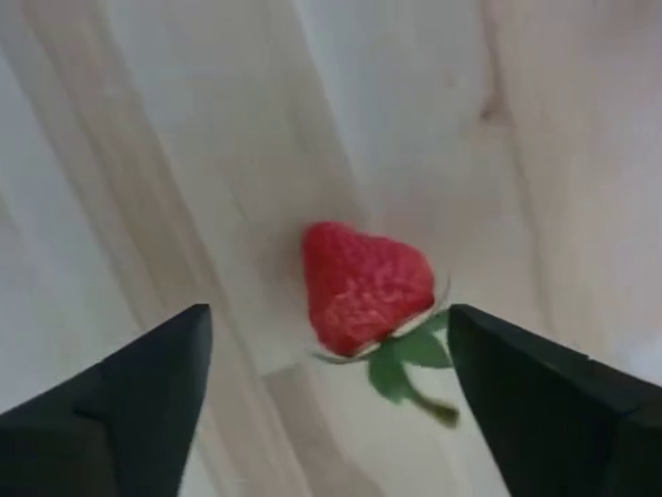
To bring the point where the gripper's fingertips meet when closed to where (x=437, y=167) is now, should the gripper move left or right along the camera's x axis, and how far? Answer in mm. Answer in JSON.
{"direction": "right", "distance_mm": 26}

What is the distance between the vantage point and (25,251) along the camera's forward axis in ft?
0.374

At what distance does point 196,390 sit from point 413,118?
85 millimetres

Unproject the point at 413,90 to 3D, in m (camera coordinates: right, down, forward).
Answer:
(0.021, -0.041, 0.118)

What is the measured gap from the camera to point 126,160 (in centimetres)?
11.2

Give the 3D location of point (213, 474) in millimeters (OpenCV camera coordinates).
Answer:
(-37, 70, 136)

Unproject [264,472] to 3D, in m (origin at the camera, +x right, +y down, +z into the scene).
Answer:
(-0.021, 0.070, 0.138)

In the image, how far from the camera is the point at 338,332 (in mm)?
110

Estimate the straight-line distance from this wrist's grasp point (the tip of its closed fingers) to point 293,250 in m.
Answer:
0.026

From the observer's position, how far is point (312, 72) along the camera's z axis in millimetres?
114

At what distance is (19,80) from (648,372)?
198mm

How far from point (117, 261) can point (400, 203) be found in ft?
0.257

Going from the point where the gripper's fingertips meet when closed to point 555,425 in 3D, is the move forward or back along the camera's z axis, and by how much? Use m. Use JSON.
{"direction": "back", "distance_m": 0.035}

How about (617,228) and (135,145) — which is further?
(617,228)

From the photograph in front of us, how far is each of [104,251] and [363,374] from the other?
82 mm

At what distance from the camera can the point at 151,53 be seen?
0.108 m

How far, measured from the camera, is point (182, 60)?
10.9 cm

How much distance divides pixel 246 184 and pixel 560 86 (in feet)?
0.287

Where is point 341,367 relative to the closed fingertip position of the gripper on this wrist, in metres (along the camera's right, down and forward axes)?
(0.000, 0.017, 0.024)

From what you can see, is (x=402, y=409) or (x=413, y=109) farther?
(x=402, y=409)

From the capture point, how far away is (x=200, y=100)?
0.366ft

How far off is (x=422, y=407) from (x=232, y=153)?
9.4cm

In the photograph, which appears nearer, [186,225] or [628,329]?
[186,225]

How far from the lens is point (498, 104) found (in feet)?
0.400

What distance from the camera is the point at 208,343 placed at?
0.331 feet
